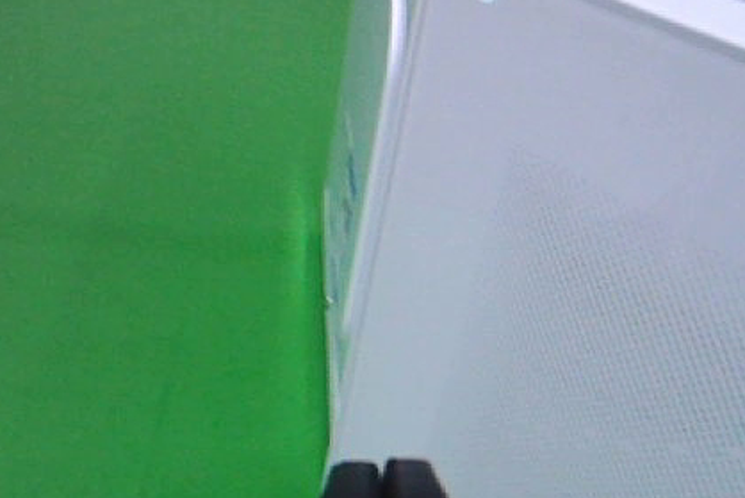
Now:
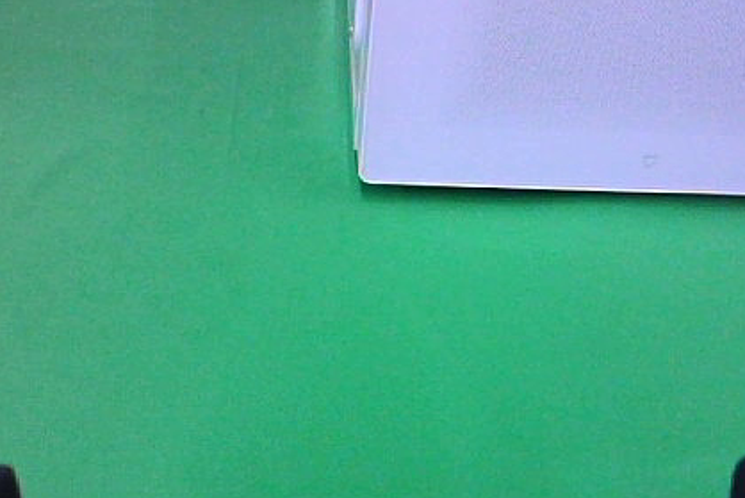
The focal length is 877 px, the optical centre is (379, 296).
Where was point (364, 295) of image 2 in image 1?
out of view
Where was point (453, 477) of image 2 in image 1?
out of view
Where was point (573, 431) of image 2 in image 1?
out of view
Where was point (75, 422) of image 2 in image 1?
out of view
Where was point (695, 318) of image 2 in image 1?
out of view
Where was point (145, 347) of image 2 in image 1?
out of view
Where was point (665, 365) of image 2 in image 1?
out of view
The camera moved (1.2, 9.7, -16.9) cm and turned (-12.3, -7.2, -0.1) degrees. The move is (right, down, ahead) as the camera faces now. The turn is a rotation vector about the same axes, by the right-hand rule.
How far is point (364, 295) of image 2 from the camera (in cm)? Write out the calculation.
Same point in image 1: out of view, so can't triangulate
Depth by eye ≈ 49.5 cm
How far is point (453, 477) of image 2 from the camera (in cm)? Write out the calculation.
Same point in image 1: out of view, so can't triangulate
Depth by eye ≈ 41.9 cm
